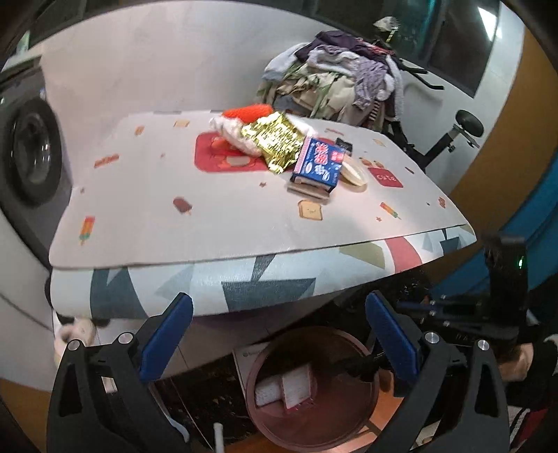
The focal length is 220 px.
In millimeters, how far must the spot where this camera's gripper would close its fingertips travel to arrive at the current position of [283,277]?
135

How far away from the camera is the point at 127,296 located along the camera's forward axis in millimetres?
201

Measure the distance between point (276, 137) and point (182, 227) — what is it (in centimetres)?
25.6

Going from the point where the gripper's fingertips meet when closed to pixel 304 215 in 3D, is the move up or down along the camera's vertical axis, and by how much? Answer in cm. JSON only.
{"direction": "up", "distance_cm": 5.9}

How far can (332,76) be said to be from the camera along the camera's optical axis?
2.587 feet

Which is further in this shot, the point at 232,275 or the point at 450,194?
the point at 450,194

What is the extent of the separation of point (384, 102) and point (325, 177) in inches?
35.70

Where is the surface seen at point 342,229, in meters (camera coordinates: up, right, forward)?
(0.004, 0.104, 0.335)

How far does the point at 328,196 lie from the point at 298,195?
0.183ft

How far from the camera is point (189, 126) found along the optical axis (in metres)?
0.466

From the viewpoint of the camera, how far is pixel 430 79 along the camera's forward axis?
3.067ft

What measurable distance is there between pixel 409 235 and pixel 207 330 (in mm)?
638

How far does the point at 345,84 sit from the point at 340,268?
92.5 centimetres

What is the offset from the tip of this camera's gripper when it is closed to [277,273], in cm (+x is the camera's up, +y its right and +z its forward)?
(-1.8, 0.0, 13.4)

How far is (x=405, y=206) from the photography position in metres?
0.429

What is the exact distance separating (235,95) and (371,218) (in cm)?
114.7

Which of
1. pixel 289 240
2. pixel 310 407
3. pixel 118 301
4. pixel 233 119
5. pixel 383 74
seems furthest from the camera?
pixel 383 74

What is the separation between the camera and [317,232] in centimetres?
31.8

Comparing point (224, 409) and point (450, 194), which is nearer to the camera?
point (224, 409)

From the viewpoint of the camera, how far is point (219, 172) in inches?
14.30

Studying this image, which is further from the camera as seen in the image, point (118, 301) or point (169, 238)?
point (169, 238)

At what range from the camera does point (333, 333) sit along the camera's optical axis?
0.375m

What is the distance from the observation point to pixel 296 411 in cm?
44.0

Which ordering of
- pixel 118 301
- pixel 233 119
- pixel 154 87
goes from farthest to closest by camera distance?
1. pixel 154 87
2. pixel 233 119
3. pixel 118 301

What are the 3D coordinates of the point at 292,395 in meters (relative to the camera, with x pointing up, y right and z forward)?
(-0.440, 0.039, 0.452)

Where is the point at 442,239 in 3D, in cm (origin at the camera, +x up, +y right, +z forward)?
(-1.8, 38.1, 39.1)

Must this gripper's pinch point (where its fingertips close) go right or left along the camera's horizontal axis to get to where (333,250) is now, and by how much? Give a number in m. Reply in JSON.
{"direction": "right", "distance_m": 0.083}
